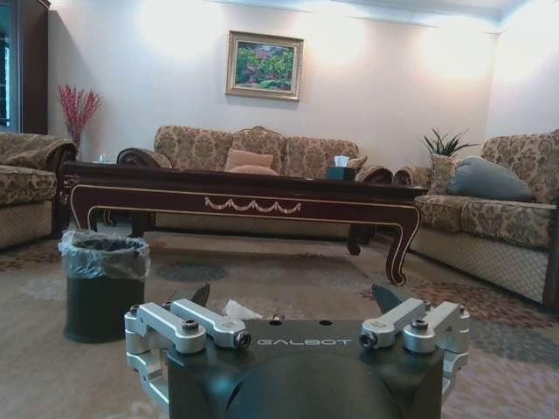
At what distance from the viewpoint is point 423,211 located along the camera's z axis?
2315 millimetres

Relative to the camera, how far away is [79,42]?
3468 millimetres

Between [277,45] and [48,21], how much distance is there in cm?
232.4

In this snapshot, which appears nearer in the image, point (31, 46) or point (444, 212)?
point (444, 212)

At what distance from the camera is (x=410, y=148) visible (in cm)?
386.8

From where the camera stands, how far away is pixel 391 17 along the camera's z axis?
3.719 m

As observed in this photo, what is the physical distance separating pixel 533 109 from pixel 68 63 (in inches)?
183.92

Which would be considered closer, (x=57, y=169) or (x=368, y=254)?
(x=57, y=169)

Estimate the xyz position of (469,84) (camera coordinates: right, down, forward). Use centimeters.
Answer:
(221.7, -145.8, 385.8)

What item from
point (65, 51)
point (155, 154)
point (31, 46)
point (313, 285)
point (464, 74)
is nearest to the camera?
point (313, 285)

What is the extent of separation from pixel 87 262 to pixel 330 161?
2.691 meters

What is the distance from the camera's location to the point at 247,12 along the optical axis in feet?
11.768

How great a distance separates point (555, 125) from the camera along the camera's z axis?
3.045m

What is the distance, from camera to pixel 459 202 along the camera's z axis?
199.2 centimetres

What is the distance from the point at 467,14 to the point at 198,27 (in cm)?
297.7

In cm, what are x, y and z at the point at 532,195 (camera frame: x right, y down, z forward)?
(161.9, -10.6, 212.7)

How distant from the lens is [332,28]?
367.5cm

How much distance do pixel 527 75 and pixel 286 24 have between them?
2.503m

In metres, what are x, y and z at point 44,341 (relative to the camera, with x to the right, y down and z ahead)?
(-0.644, 0.364, 0.948)

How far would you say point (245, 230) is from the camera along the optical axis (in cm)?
285.1

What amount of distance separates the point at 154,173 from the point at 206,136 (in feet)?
6.416

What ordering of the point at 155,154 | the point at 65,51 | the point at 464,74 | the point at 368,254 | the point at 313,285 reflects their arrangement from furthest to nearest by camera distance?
the point at 464,74 → the point at 65,51 → the point at 155,154 → the point at 368,254 → the point at 313,285

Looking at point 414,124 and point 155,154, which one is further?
point 414,124
